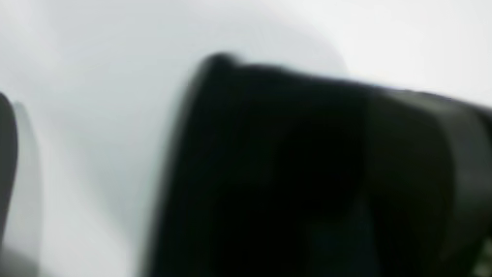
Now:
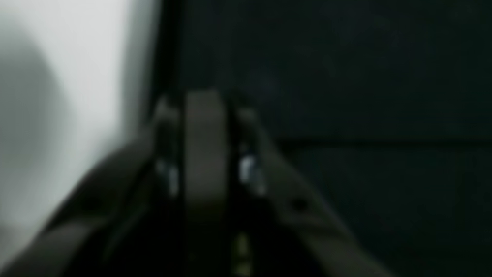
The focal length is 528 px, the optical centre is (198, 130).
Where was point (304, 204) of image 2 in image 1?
on the gripper
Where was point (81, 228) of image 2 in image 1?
on the gripper
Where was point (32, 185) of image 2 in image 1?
out of view
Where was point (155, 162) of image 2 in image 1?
on the gripper
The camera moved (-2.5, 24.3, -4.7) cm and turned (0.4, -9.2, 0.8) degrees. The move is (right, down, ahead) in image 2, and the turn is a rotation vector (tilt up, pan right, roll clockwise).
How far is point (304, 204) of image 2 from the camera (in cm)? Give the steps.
Match in image 1: it moves with the camera, so can't triangulate
Estimated depth ≈ 8.7 cm
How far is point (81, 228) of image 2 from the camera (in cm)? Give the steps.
Match in image 1: it moves with the camera, so can't triangulate
Estimated depth ≈ 8.1 cm
